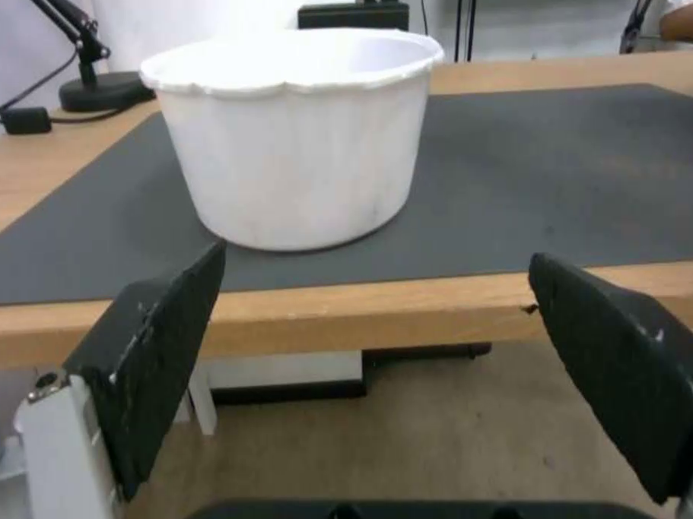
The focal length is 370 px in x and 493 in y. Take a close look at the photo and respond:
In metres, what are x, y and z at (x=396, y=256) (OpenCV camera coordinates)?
(0.035, -0.002, 0.259)

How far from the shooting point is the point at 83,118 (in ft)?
1.758

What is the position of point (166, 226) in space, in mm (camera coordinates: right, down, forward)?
(-144, -20, 298)

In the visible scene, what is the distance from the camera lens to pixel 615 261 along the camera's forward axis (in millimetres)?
243

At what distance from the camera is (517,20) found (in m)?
2.804

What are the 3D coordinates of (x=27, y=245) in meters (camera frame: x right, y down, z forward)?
(-0.247, -0.008, 0.284)

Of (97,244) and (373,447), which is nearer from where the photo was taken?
(97,244)

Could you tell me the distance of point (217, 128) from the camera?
22.1 centimetres

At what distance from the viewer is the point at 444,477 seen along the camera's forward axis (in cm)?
98.2

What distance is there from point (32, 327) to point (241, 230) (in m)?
0.133

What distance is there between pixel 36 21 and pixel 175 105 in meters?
0.731

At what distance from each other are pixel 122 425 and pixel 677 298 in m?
0.282

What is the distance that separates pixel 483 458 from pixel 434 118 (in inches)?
31.46

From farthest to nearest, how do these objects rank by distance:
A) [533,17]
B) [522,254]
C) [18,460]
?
[533,17] → [522,254] → [18,460]

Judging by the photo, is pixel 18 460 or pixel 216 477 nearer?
pixel 18 460

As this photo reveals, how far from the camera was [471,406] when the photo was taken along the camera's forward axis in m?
1.121

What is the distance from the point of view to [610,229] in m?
0.271

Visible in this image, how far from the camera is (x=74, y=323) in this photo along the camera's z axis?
0.737ft

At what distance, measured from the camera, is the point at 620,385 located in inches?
3.27

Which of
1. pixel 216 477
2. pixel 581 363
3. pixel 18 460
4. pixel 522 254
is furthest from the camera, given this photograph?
pixel 216 477

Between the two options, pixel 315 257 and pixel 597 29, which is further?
pixel 597 29

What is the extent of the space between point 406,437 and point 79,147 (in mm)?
930

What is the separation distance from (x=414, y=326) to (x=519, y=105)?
395 millimetres
